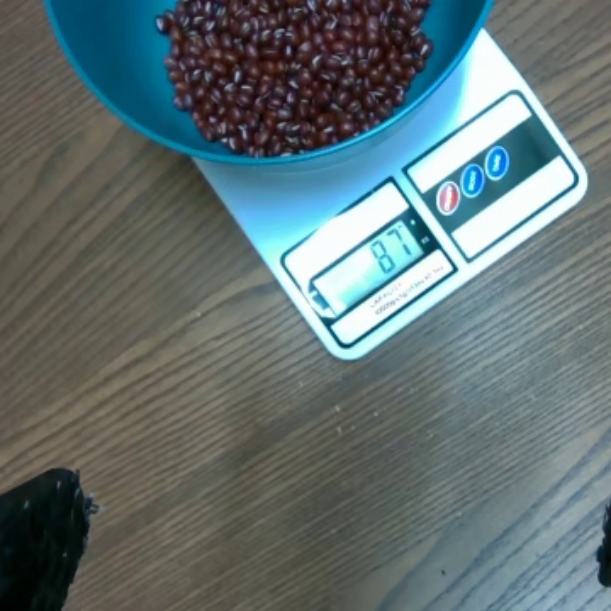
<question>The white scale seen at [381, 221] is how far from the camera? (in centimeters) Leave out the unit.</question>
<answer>26.6</answer>
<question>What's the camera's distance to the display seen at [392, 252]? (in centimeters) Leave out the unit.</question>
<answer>26.7</answer>
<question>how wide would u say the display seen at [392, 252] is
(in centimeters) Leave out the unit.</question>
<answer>2.1</answer>
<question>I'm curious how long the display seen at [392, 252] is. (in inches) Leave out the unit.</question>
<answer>2.1</answer>
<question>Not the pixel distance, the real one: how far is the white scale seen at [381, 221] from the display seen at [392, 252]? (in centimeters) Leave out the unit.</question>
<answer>1.6</answer>
